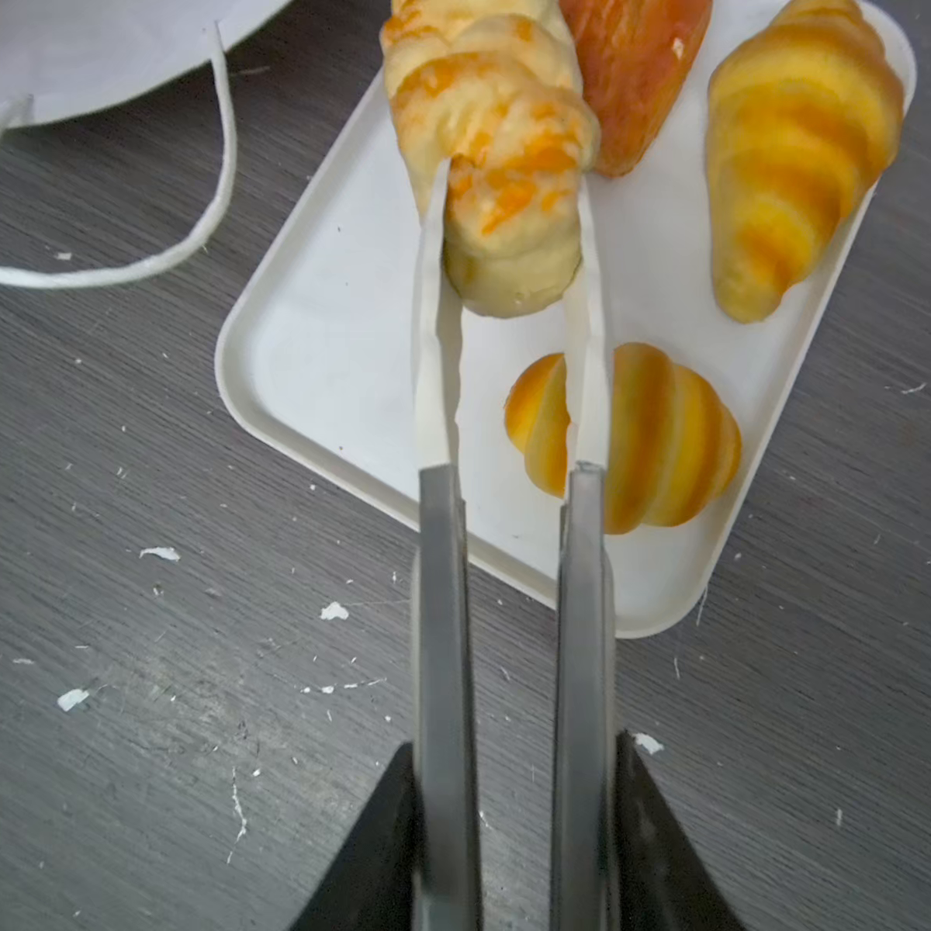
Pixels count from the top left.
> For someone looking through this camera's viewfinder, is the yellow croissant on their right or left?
Right.
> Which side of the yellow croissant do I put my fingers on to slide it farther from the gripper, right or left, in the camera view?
Left.
